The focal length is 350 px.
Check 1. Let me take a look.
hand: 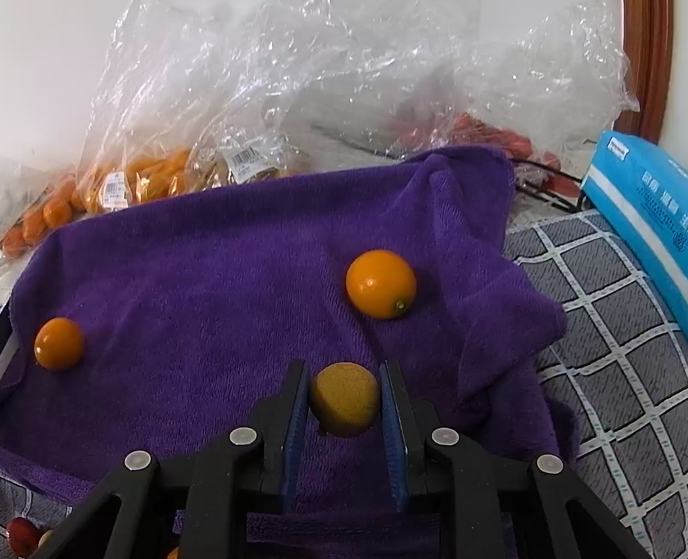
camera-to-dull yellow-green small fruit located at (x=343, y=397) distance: 10.2 cm
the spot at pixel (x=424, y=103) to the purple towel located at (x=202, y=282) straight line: 19.5 cm
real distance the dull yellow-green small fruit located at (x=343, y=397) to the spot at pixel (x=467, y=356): 5.7 cm
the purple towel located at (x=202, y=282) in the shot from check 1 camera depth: 20.7 cm
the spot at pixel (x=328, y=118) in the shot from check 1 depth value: 23.9 cm
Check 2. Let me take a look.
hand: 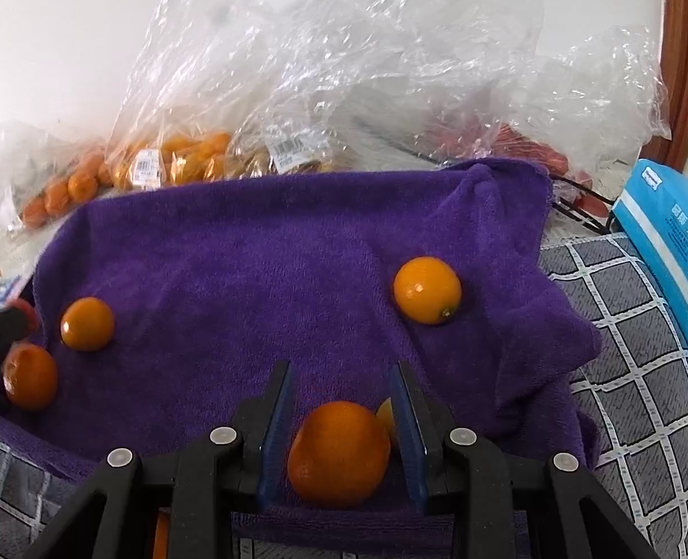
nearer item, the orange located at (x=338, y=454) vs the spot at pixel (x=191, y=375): the orange located at (x=338, y=454)
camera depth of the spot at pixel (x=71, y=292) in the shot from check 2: 20.6 cm
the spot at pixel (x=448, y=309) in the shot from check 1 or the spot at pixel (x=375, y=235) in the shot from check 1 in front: the spot at pixel (x=448, y=309) in the shot from check 1
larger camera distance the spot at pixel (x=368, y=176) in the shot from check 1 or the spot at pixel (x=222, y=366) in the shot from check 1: the spot at pixel (x=368, y=176) in the shot from check 1
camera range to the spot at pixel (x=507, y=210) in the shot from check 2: 21.3 cm
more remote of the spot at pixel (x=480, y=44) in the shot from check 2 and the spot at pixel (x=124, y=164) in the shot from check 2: the spot at pixel (x=124, y=164) in the shot from check 2
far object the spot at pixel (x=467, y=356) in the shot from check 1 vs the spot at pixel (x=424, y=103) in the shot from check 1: the spot at pixel (x=424, y=103) in the shot from check 1
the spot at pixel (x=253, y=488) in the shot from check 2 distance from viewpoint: 6.5 cm
